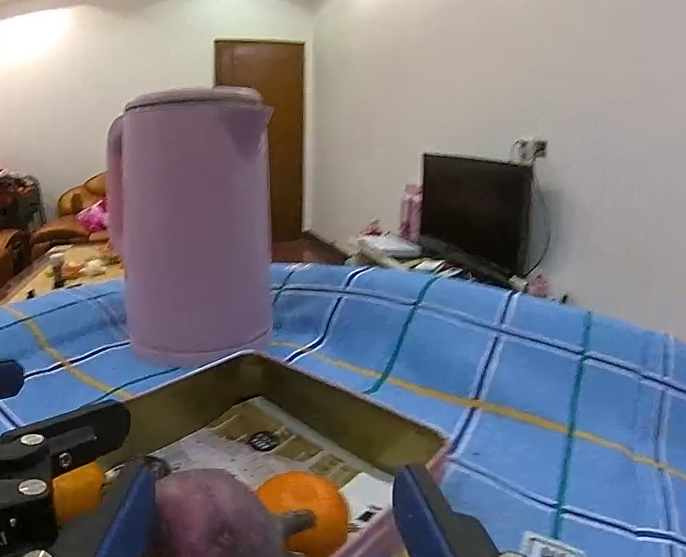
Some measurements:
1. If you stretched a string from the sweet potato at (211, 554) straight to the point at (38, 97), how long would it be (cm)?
461.0
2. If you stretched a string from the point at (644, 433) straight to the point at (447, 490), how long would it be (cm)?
18.4
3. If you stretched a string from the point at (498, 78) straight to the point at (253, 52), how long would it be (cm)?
290.6
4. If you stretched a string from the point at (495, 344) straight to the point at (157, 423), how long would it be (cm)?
26.8
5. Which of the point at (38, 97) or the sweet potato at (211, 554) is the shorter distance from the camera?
sweet potato at (211, 554)
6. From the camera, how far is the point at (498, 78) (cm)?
190.1
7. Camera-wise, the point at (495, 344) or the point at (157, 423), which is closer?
point at (157, 423)
